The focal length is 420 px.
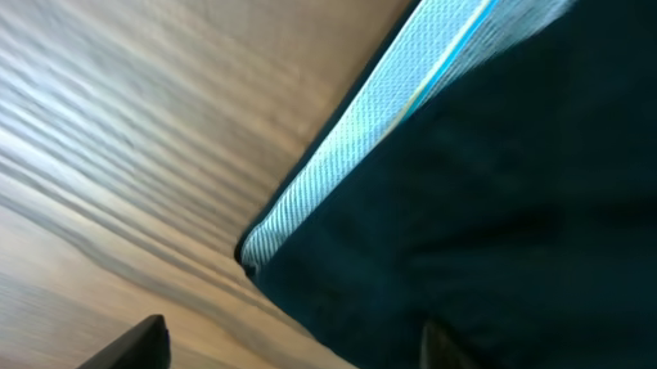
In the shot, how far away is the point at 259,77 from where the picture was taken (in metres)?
0.149

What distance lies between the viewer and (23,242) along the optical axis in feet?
0.582

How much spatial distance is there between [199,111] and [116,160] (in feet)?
0.136

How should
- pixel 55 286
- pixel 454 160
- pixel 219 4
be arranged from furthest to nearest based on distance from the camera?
pixel 55 286, pixel 454 160, pixel 219 4

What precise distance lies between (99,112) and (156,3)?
47 mm

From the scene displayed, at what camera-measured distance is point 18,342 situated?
207 mm

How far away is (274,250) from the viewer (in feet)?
0.589

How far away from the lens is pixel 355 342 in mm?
208

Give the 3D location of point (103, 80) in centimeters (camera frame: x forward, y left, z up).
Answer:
(14.6, 8.2, 3.8)

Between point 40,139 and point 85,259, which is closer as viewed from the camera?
point 40,139

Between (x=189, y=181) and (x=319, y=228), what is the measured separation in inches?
2.24

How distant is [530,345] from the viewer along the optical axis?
212mm

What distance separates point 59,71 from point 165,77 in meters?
0.039

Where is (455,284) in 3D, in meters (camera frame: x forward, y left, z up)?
(0.193, -0.057, -0.046)

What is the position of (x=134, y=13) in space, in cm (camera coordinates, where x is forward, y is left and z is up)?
(13.7, 6.6, 5.8)

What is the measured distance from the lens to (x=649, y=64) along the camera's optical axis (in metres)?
0.151

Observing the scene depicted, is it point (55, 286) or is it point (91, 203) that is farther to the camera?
point (55, 286)

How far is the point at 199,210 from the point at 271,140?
0.045m

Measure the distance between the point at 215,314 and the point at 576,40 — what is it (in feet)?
0.613

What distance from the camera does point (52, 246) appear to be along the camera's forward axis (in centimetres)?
17.9

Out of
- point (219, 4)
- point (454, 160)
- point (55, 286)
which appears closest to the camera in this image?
point (219, 4)

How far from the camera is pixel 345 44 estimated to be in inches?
5.69

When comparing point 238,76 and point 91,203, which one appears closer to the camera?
point 238,76
